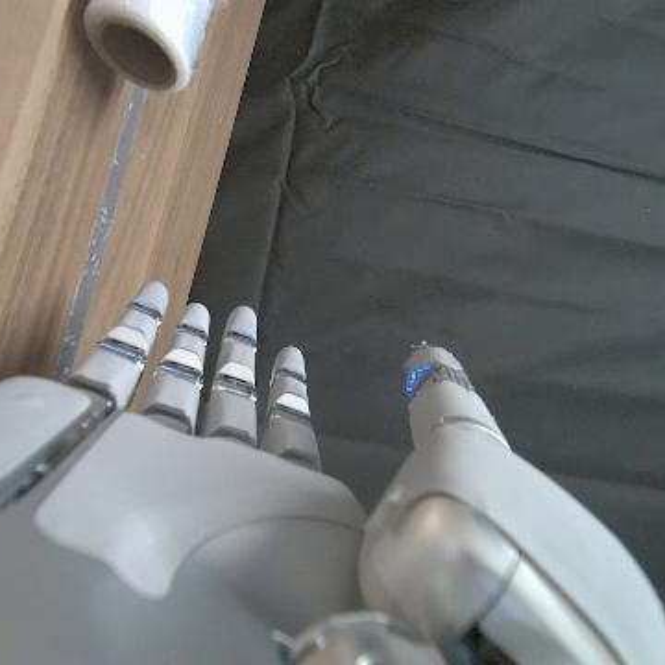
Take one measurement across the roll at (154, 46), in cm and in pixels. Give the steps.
Physical span ≈ 4.6 cm
Endpoints: (93, 46), (202, 46)
Apparent span = 202 − 93 = 109 px
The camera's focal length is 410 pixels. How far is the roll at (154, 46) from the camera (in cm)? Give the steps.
Distance from the camera = focal length × physical span ÷ apparent span = 410 × 4.6 ÷ 109 = 17.3 cm
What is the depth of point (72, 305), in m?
0.220
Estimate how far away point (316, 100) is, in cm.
50.8
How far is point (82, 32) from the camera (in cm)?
17.3
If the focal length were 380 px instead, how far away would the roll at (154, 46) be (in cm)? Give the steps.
Distance from the camera = focal length × physical span ÷ apparent span = 380 × 4.6 ÷ 109 = 16.0 cm
